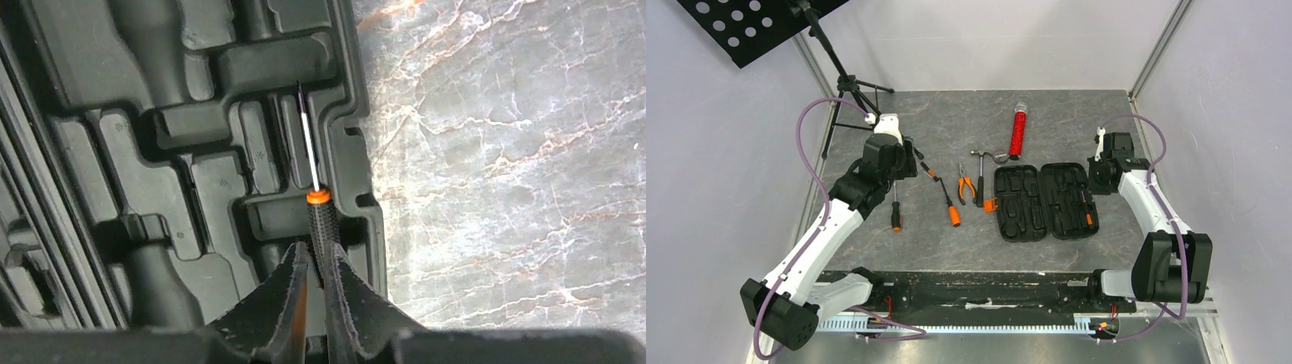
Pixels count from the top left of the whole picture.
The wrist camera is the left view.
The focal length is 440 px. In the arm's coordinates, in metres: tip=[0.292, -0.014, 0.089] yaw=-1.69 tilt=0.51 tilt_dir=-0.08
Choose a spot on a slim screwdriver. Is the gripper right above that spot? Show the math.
Slim screwdriver: at (320, 216)
Where the gripper would land: (320, 196)
Gap right in the picture ≈ 0.000 m
Gap up in the picture ≈ -0.009 m
Picture right, in the arm's axes = (cos(yaw), sin(yaw)) = (cos(-1.69), sin(-1.69)) = (-0.119, -0.993)
Picture up, in the arm's axes = (-sin(yaw), cos(yaw)) = (0.993, -0.119)
Move = gap right × picture right + gap up × picture up = 0.000 × (-0.119, -0.993) + (-0.009) × (0.993, -0.119) = (-0.009, 0.001) m
Goal = tip + move = (0.292, -0.014) + (-0.009, 0.001) = (0.283, -0.013) m
Length of the move = √((-0.009)² + 0.001²) = 0.009 m
Lined up (within 0.02 m)? 0.009 < 0.02, so yes
